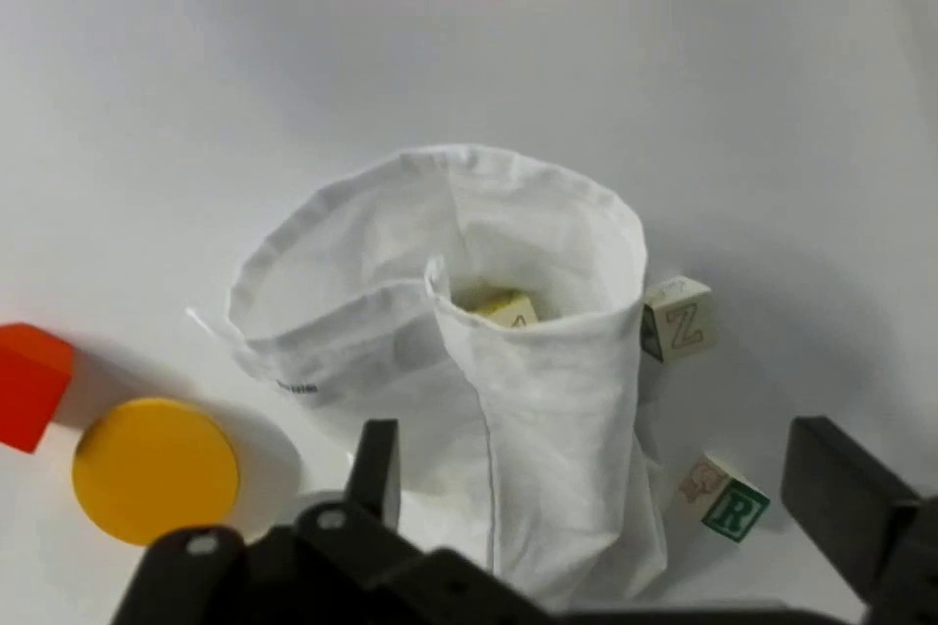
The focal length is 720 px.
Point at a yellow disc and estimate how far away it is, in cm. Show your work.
Location: (156, 469)
Edges: (74, 491), (232, 445)
Size in the image = √((232 - 74)² + (491 - 445)²) = 165 px
Actual size ≈ 7.1 cm
Depth = focal length · actual size / size in the image = 720 · 7.1 / 165 = 31.0 cm
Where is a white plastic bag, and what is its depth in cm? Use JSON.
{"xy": [554, 414], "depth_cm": 27.5}
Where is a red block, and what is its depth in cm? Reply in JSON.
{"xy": [3, 384], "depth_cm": 29.2}
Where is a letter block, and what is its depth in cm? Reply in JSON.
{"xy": [512, 311], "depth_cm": 31.8}
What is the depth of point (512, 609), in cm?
8.8
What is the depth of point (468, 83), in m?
0.319
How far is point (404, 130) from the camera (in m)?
0.320
